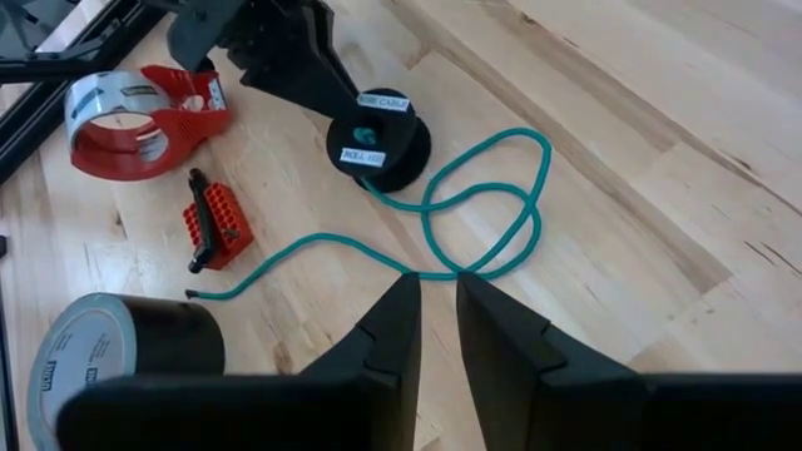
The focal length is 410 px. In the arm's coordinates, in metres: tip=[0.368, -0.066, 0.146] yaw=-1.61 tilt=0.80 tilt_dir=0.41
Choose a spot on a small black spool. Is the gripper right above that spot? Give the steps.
Small black spool: pixel (377, 144)
Spot straight below the gripper: (522, 331)
Error right in the image ≈ -0.075 m
Error up in the image ≈ 0.118 m
Image right, in the arm's axes = (cos(yaw), sin(yaw)) = (cos(-1.61), sin(-1.61)) = (-0.039, -0.999)
Image up, in the arm's axes = (-sin(yaw), cos(yaw)) = (0.999, -0.039)
Move = error right * image right + error up * image up = -0.075 * (-0.039, -0.999) + 0.118 * (0.999, -0.039) = (0.121, 0.070) m
New position = tip + move = (0.368, -0.066) + (0.121, 0.070) = (0.489, 0.004) m
Length of the move = sqrt(0.121^2 + 0.070^2) = 0.140 m
Lined up (within 0.02 m)? 0.140 >= 0.02, so no
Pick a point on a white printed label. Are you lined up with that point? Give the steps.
White printed label: pixel (355, 155)
Spot straight below the gripper: (522, 331)
Error right in the image ≈ -0.090 m
Error up in the image ≈ 0.112 m
Image right, in the arm's axes = (cos(yaw), sin(yaw)) = (cos(-1.61), sin(-1.61)) = (-0.039, -0.999)
Image up, in the arm's axes = (-sin(yaw), cos(yaw)) = (0.999, -0.039)
Move = error right * image right + error up * image up = -0.090 * (-0.039, -0.999) + 0.112 * (0.999, -0.039) = (0.115, 0.086) m
New position = tip + move = (0.368, -0.066) + (0.115, 0.086) = (0.483, 0.020) m
Length of the move = sqrt(0.115^2 + 0.086^2) = 0.144 m
Lined up (within 0.02 m)? 0.144 >= 0.02, so no
